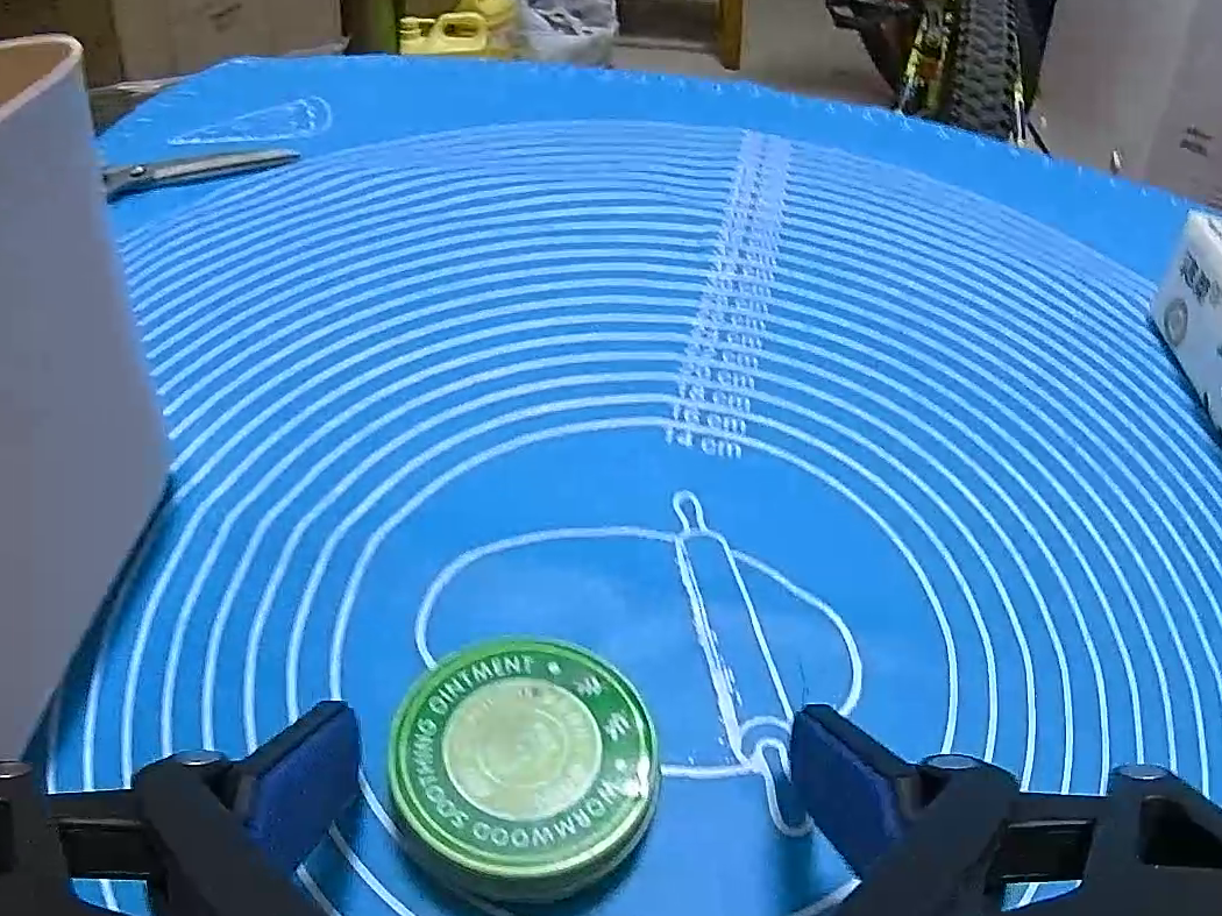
* **sensor-to-green lid distance:** 146 mm.
* **true width of the green lid:** 47 mm.
